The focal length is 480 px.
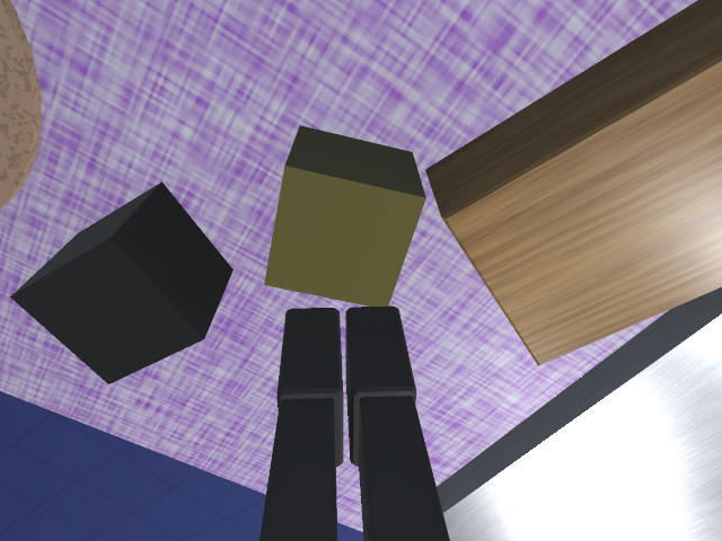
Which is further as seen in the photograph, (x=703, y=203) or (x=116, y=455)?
(x=116, y=455)

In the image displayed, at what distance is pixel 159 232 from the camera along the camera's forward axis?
0.415 feet

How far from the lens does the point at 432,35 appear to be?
0.390 ft

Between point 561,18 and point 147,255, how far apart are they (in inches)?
4.56

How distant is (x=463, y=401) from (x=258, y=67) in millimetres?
137

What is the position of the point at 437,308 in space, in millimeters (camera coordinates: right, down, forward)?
(25, 13, 163)

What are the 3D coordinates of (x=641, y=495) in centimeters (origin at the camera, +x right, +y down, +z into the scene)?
(12.0, 9.7, 21.2)

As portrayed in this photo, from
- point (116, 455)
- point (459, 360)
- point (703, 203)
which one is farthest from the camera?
point (116, 455)

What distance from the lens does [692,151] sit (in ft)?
0.335

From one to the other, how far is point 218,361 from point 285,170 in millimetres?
97

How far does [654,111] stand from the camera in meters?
0.098

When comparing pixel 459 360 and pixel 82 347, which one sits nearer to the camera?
pixel 82 347

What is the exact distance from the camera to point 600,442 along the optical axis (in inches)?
7.64

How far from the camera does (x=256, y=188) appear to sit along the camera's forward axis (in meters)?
0.140

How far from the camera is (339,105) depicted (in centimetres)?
12.7

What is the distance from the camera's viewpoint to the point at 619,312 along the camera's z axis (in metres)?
0.124

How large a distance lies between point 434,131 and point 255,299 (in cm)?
7.8
